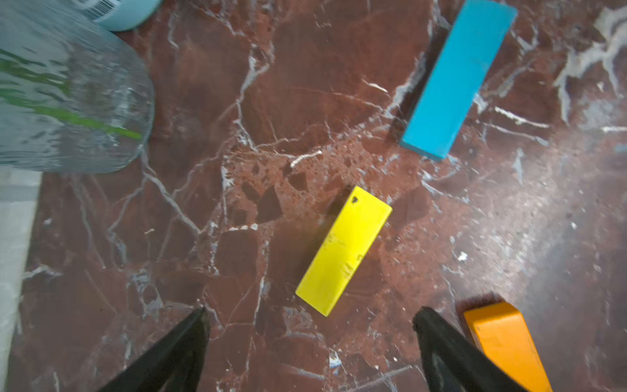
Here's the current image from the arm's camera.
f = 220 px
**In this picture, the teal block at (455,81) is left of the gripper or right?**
right

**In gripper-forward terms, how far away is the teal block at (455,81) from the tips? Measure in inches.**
3.5 in

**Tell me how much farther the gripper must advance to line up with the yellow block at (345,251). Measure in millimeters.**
62 mm

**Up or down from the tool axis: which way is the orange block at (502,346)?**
down

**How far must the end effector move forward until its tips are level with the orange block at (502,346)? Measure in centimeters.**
2.0 cm

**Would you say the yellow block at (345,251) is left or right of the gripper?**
right

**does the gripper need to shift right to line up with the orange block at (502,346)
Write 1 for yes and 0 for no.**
1

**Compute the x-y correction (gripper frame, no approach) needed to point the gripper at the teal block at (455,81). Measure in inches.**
3.5 in right, 3.4 in up

